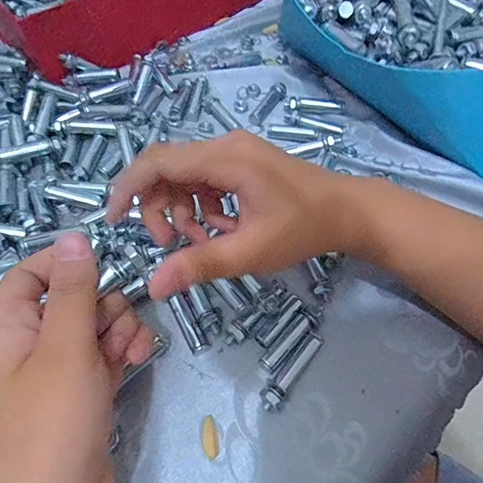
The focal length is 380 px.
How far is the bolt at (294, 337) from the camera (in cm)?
23.9
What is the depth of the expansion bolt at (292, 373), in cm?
22.8
